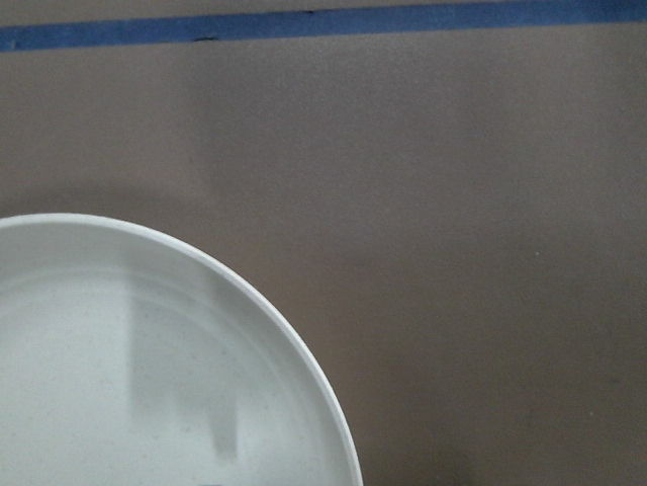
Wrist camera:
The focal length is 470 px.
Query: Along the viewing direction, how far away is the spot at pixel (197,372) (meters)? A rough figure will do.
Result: Somewhere near 0.17 m.
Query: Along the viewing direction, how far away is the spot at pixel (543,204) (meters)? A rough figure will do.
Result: Somewhere near 0.17 m.
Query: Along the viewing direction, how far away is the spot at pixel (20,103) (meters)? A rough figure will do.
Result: Somewhere near 0.18 m.
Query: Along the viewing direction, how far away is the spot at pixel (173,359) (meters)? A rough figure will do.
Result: Somewhere near 0.17 m.
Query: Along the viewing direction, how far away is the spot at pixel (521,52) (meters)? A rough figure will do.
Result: Somewhere near 0.17 m.
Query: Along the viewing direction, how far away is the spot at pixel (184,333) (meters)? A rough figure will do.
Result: Somewhere near 0.17 m.
